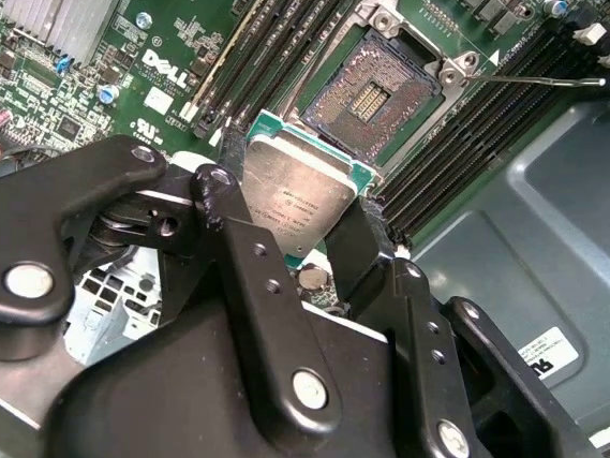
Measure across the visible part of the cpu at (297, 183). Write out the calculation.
Actual size ≈ 4.3 cm
Edges: (247, 138), (337, 219)
Apparent size = √((337 − 247)² + (219 − 138)²) = 121 px
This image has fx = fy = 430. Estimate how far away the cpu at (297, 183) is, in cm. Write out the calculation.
Distance = focal length × actual size ÷ apparent size = 430 × 4.3 ÷ 121 = 15.3 cm
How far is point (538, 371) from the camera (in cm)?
17.1
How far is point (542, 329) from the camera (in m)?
0.180
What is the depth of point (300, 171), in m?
0.141
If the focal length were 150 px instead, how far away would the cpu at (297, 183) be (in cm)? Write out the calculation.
Distance = focal length × actual size ÷ apparent size = 150 × 4.3 ÷ 121 = 5.3 cm
